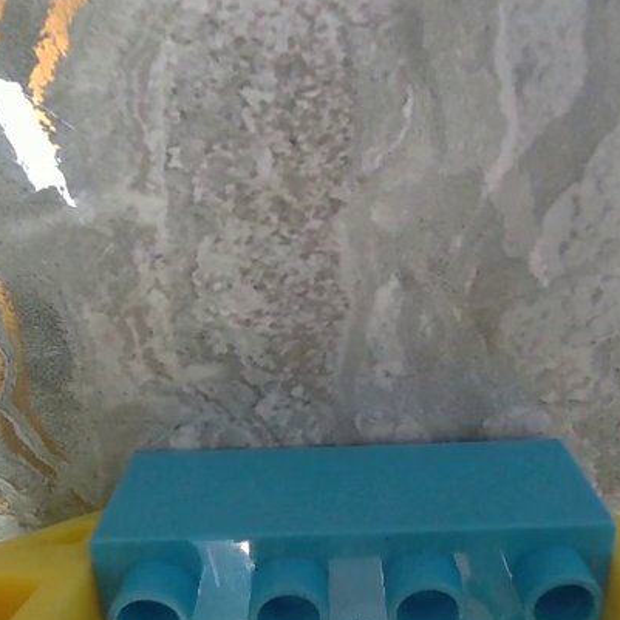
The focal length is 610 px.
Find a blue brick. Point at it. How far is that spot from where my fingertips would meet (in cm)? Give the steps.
Where the fingertips would meet: pixel (354, 546), depth ≈ 9.3 cm
Blue brick: pixel (416, 563), depth ≈ 7.0 cm
Forward = object depth − fingertip depth = 7.0 − 9.3 = -2.3 cm
Right of the fingertips ≈ 0.7 cm
Down from the fingertips ≈ -0.7 cm
Total distance = √(forward² + right² + down²) = √((-2.3)² + 0.7² + (-0.7)²) = 2.5 cm
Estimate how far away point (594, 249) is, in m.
0.082
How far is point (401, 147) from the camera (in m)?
0.076
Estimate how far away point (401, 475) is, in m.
0.079
